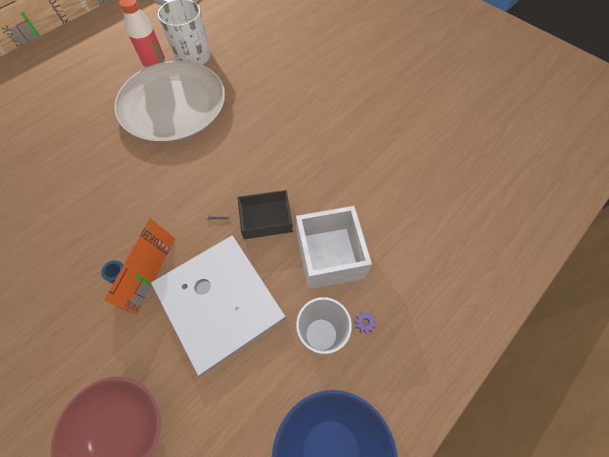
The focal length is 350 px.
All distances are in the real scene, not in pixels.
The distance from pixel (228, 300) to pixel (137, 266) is 14.2 cm.
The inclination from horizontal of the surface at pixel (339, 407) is 54°.
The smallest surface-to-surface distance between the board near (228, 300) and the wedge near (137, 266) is 0.5 cm.
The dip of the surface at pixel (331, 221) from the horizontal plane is 90°.
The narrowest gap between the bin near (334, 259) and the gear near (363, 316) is 5.1 cm.
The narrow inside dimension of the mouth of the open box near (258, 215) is 5.9 cm.
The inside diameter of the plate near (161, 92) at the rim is 20.3 cm.
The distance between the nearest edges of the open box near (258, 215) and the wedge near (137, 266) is 11.1 cm.
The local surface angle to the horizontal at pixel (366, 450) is 48°.
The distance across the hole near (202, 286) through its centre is 2.5 cm.
